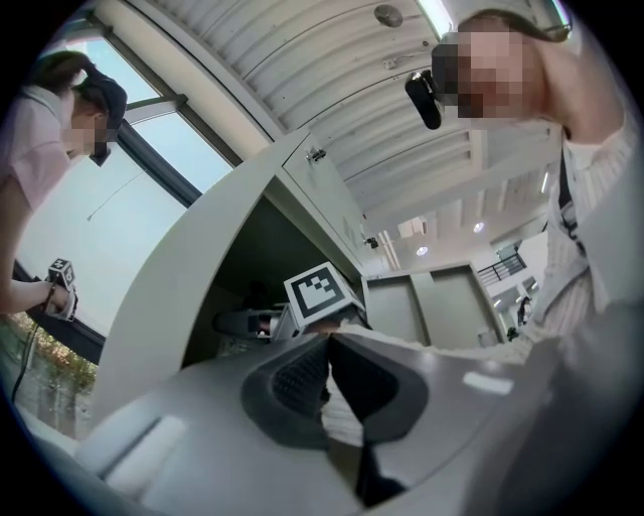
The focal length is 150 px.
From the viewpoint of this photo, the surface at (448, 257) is 389.7 cm away.
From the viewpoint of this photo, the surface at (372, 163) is 125.0 cm away.
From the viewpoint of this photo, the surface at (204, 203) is 7.2 cm away.
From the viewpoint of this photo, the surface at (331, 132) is 106.4 cm away.
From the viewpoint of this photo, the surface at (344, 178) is 139.7 cm away.
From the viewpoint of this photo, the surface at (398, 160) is 119.4 cm away.
